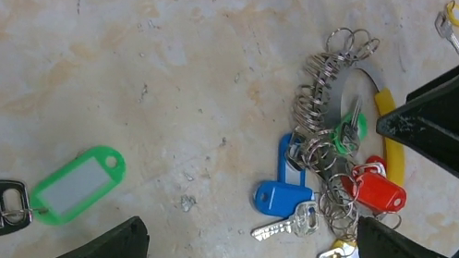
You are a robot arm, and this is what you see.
**Question:** A curtain drawn across the picture starting from the left side would cover which first, the yellow-tagged key @ (458,14) or the green tag @ (84,180)?
**Answer:** The green tag.

**Question:** Which direction, as seen by the camera, would carry the green tag @ (84,180) toward the yellow-tagged key @ (458,14) rather than away from it: left or right?
**Answer:** Right.

**Question:** If the two were slid sideways, each keeping its distance from the camera, until they overlapped in the picture, which of the green tag @ (84,180) or the yellow-tagged key @ (458,14) would be on top?
**Answer:** The green tag.

**Question:** Does reaching the green tag @ (84,180) with the camera take a longer move than reaching the yellow-tagged key @ (458,14)?
**Answer:** No.

